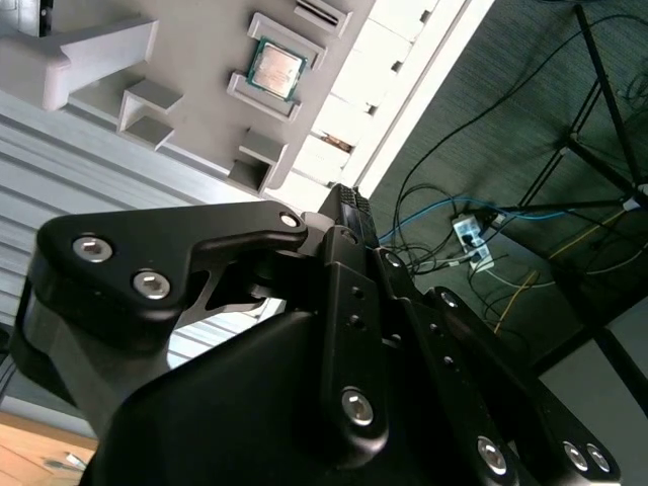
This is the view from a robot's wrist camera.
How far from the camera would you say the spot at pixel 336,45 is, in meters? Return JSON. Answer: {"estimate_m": 0.31}
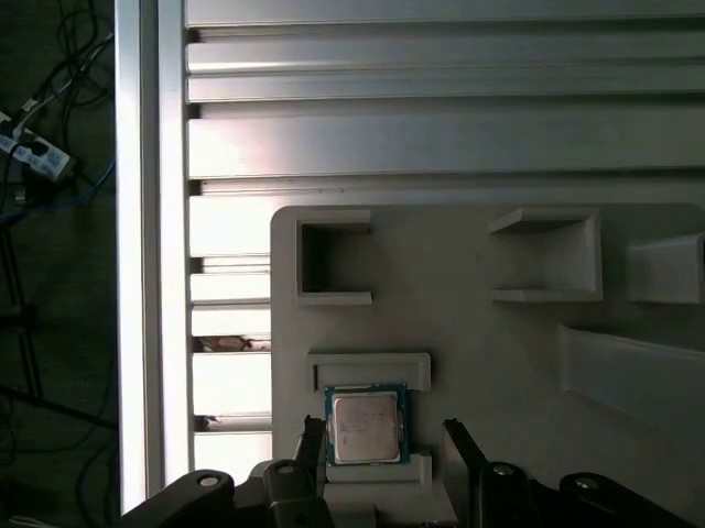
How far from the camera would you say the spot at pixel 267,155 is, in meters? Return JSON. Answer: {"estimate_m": 0.22}
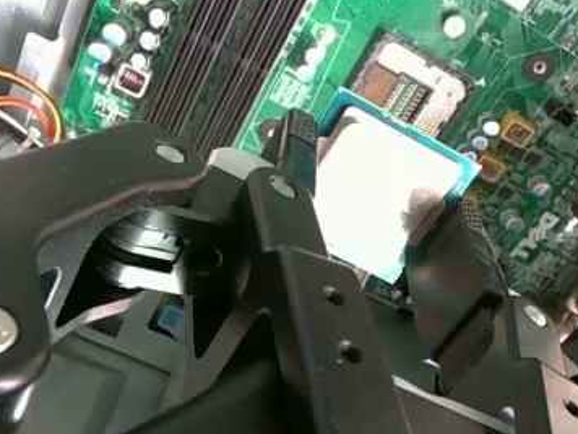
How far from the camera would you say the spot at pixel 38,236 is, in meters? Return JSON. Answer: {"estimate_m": 0.08}
